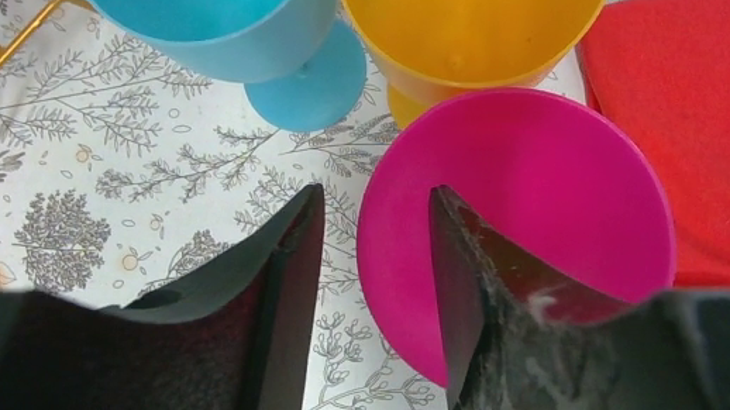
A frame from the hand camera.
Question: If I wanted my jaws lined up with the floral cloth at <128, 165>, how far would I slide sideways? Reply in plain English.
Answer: For the floral cloth at <128, 165>: 15.1 centimeters to the left.

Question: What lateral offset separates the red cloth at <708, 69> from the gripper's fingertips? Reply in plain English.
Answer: Close to 17.4 centimeters to the right.

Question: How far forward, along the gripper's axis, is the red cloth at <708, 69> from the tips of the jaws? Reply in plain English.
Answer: Approx. 12.9 centimeters.

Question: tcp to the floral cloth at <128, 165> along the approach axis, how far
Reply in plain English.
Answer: 11.3 centimeters or so.

